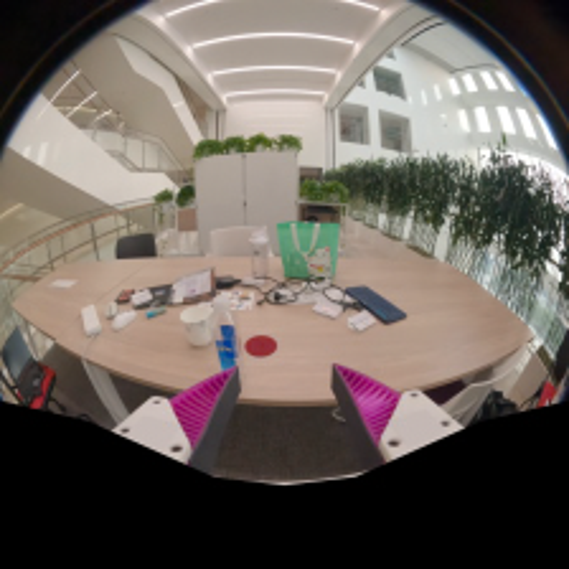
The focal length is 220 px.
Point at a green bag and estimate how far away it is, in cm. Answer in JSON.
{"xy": [311, 247], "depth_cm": 96.8}
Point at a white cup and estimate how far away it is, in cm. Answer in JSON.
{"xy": [199, 326], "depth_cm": 55.0}
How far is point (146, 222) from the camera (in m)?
4.945
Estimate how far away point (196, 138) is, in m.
5.748
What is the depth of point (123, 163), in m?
3.594
